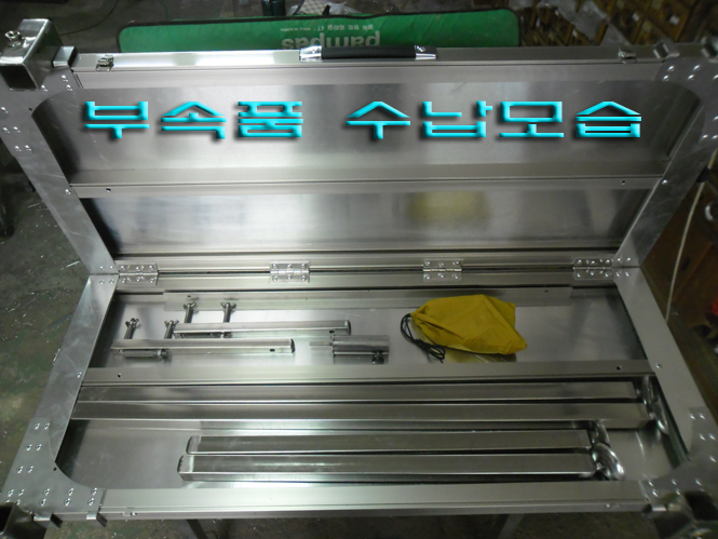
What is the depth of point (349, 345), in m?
1.023
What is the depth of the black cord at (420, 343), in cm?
104.1
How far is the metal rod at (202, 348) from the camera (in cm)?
107.5
